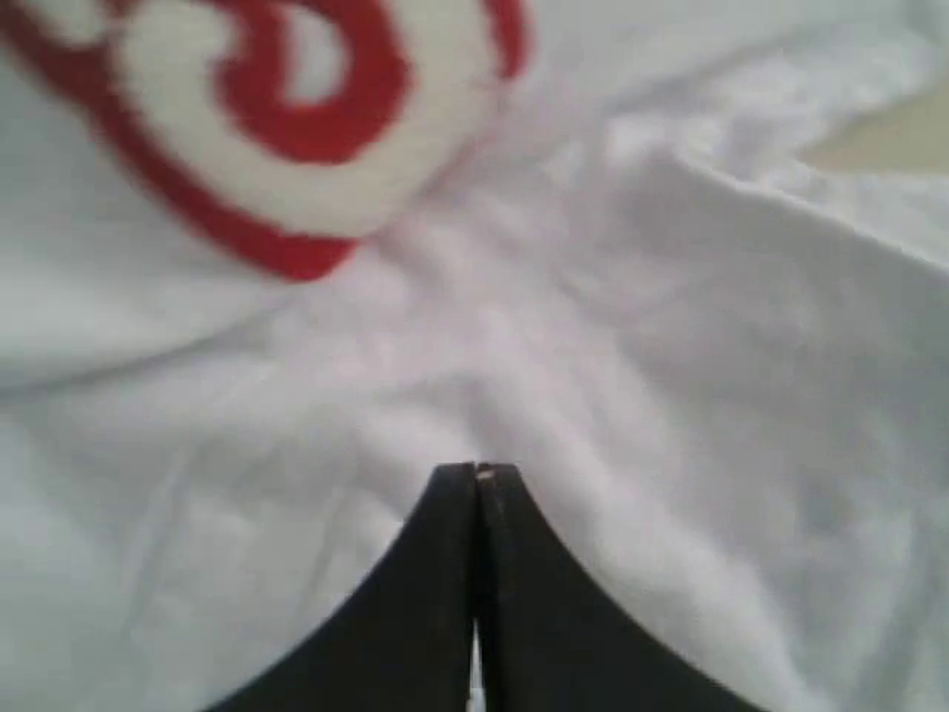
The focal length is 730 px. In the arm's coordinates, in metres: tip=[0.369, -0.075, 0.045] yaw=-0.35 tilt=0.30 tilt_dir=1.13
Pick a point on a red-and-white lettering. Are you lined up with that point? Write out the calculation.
Red-and-white lettering: pixel (295, 110)
Where the gripper would land: (470, 434)
Gap right in the image: about -0.043 m
Gap up in the image: about 0.080 m
Image right, in the arm's axes = (cos(yaw), sin(yaw)) = (cos(-0.35), sin(-0.35)) = (0.939, -0.343)
Image up, in the arm's axes = (-sin(yaw), cos(yaw)) = (0.343, 0.939)
Move = gap right * image right + gap up * image up = -0.043 * (0.939, -0.343) + 0.080 * (0.343, 0.939) = (-0.013, 0.090) m
Goal = tip + move = (0.369, -0.075) + (-0.013, 0.090) = (0.356, 0.015) m
Length of the move = sqrt((-0.013)^2 + 0.090^2) = 0.091 m
Lined up (within 0.02 m)? 0.091 >= 0.02, so no
